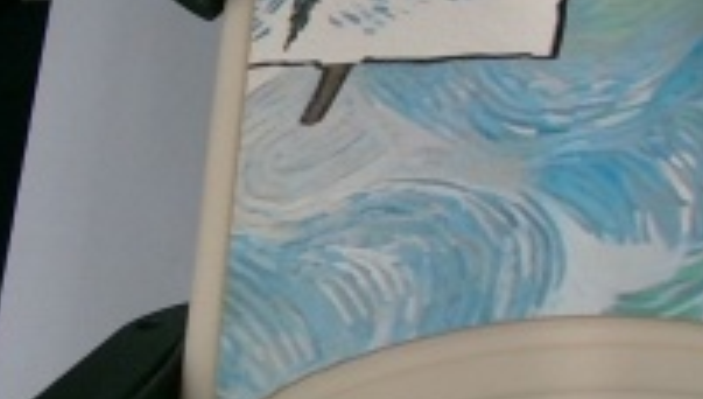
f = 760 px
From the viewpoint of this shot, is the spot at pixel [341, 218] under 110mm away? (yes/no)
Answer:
yes
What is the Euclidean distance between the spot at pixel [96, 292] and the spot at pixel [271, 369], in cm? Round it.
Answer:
roughly 15cm
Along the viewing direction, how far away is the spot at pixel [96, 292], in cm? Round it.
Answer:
roughly 20cm
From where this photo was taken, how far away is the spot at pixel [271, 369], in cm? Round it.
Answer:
roughly 7cm
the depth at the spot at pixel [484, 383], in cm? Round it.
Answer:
roughly 6cm
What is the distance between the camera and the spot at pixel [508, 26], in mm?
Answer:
roughly 74mm
